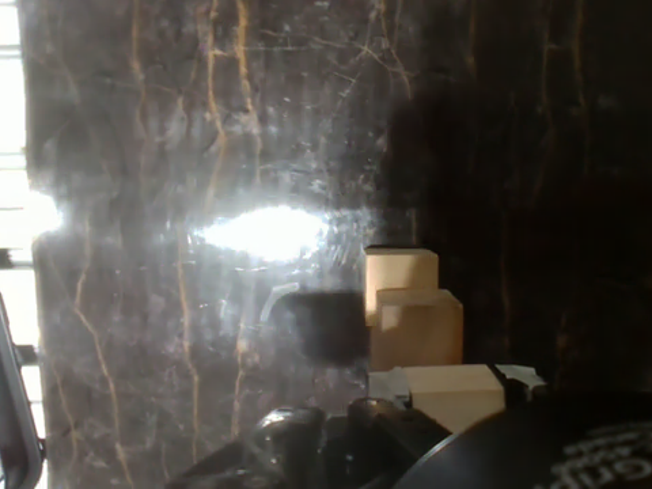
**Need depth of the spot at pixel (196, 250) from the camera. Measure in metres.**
0.279 metres, roughly.

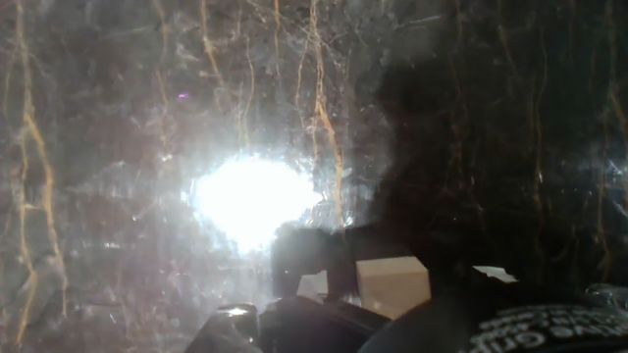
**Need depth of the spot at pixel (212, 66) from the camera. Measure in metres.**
0.224 metres, roughly.

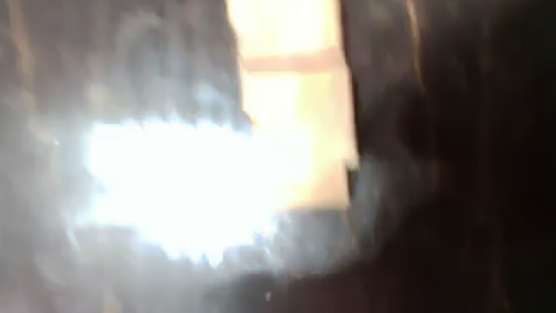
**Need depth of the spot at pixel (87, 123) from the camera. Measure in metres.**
0.290 metres, roughly.

